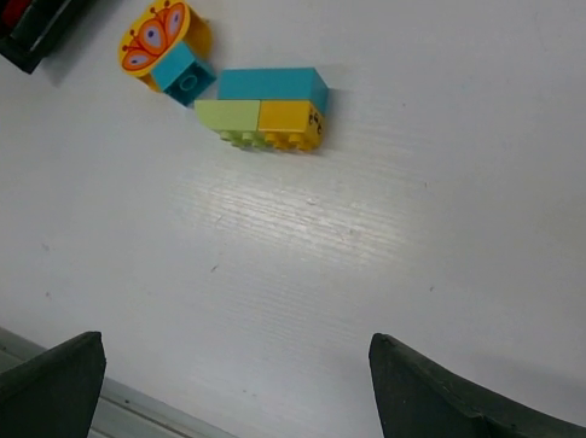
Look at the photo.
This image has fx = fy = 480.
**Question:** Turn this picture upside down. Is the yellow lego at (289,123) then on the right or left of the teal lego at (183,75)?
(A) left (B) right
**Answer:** (A)

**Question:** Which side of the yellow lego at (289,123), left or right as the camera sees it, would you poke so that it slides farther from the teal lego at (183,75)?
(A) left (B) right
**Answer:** (A)

